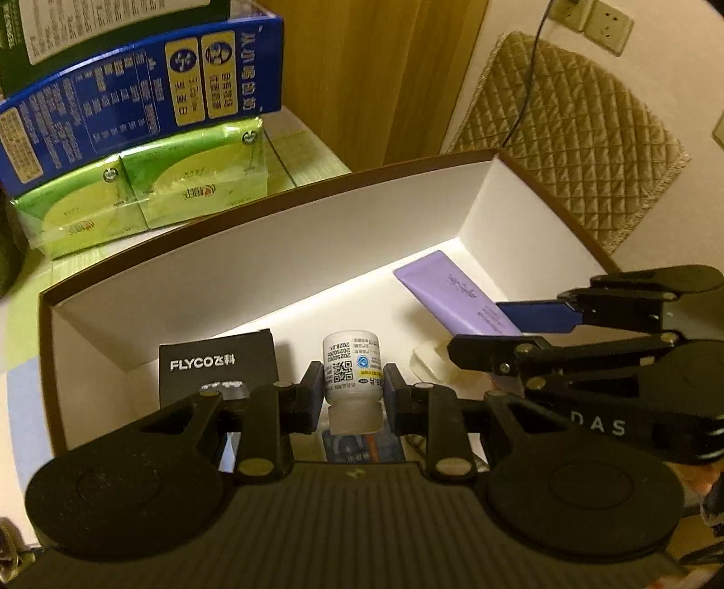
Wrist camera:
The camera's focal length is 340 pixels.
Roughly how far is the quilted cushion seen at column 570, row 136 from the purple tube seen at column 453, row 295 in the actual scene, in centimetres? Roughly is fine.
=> 52
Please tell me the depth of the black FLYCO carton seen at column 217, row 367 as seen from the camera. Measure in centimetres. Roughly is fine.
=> 19
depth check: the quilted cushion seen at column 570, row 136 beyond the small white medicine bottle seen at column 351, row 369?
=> yes
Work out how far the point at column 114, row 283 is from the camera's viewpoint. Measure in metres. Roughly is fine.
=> 0.15
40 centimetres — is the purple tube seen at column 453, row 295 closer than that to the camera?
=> yes
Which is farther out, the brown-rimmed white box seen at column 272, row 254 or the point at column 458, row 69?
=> point at column 458, row 69
